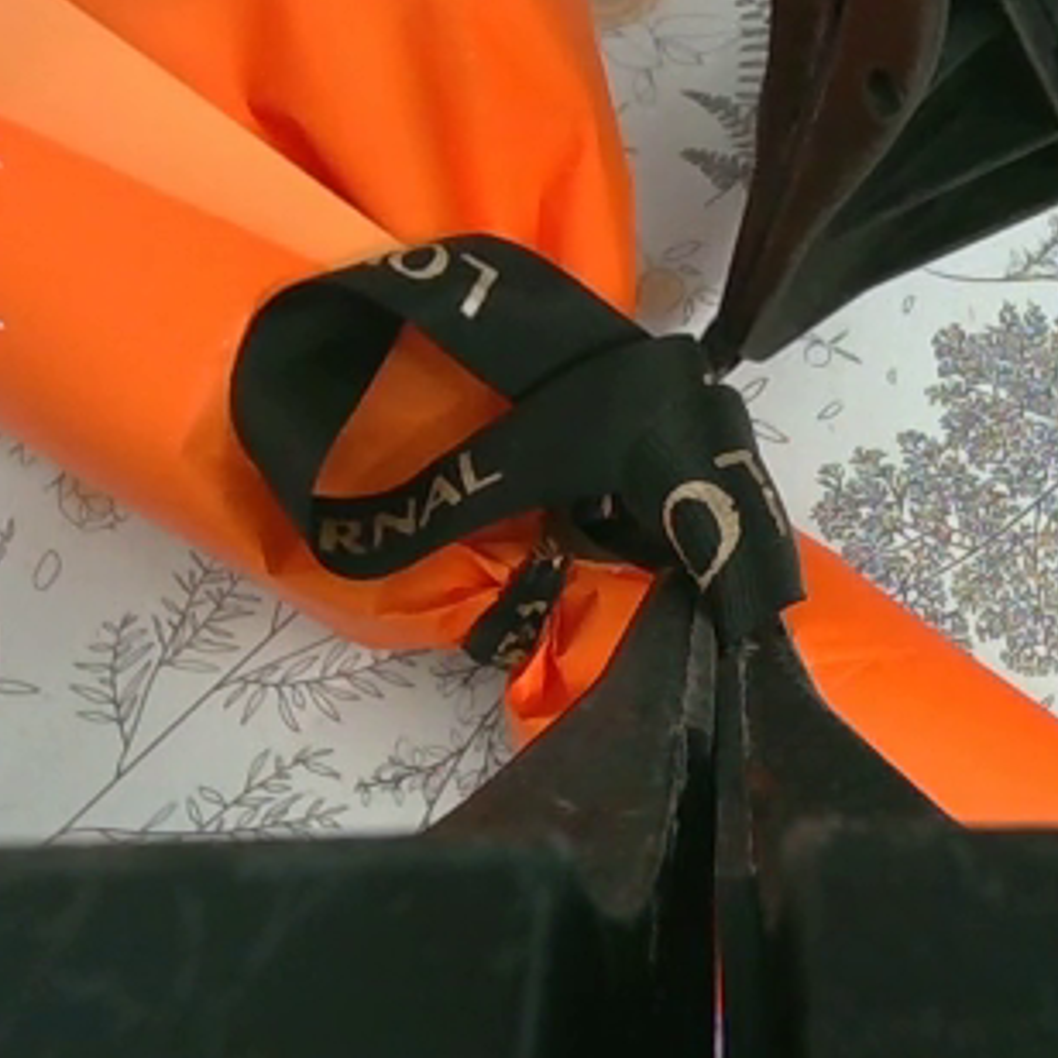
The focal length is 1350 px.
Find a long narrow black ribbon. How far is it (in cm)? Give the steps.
Location: (623, 437)
Edges: (232, 378), (761, 461)
Apparent size = sqrt((761 - 232)^2 + (461 - 378)^2) = 535 px
Actual size ≈ 9.5 cm
Distance = focal length * actual size / apparent size = 1350 * 9.5 / 535 = 24.0 cm
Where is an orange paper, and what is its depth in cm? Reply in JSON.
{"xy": [156, 5], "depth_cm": 26.6}
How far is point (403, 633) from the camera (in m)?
0.247
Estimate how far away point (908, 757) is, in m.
0.223
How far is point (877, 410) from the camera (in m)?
0.329
